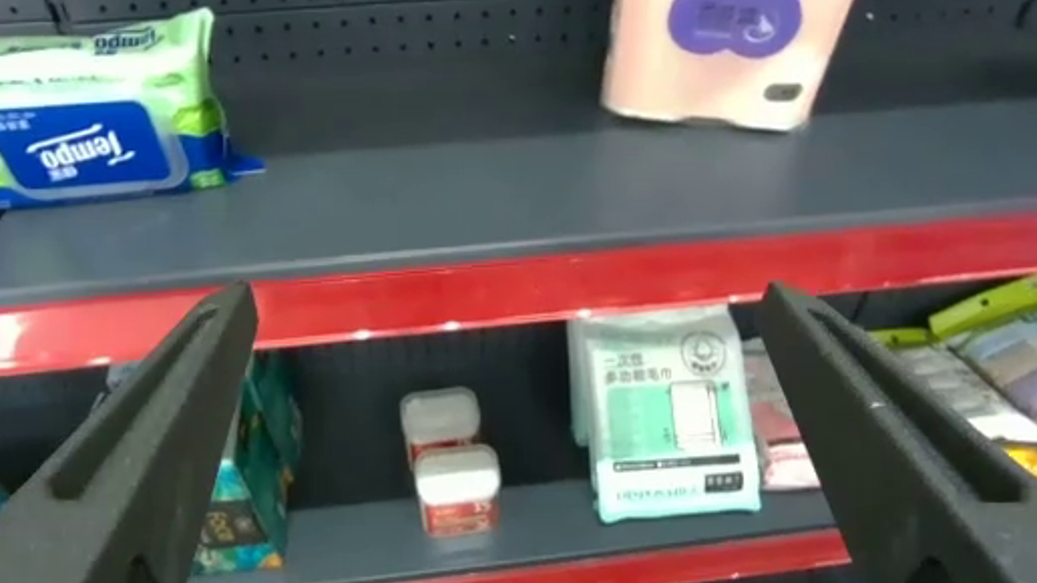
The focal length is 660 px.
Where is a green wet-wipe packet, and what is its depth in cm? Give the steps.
Position in the image: (63, 107)
Endpoints: (44, 35), (56, 202)
Apparent size = √((56 − 44)² + (202 − 35)²) = 167 px
Real size ≈ 11.0 cm
Distance from the camera = focal length × real size ÷ apparent size = 660 × 11.0 ÷ 167 = 43.5 cm
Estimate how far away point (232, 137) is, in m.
0.526
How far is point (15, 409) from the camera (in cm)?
81.4
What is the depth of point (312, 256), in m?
0.395
